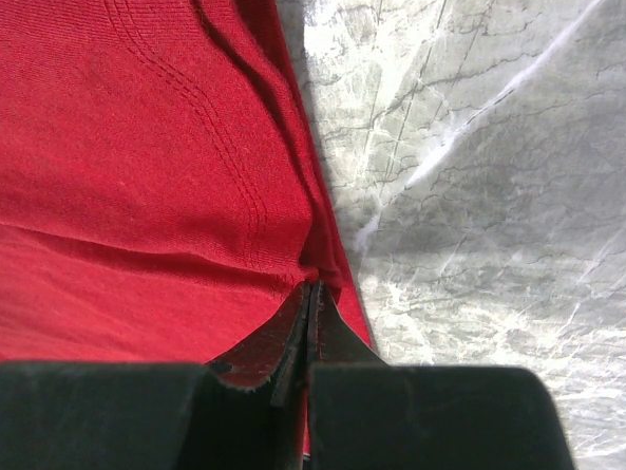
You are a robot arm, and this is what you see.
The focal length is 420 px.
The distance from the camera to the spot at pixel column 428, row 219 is 13 centimetres.
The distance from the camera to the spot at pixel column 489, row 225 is 13 centimetres.
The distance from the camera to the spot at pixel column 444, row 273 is 15 centimetres.
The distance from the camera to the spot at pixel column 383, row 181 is 13 centimetres.
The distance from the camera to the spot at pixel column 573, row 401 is 19 centimetres.
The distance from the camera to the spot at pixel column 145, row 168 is 15 centimetres.
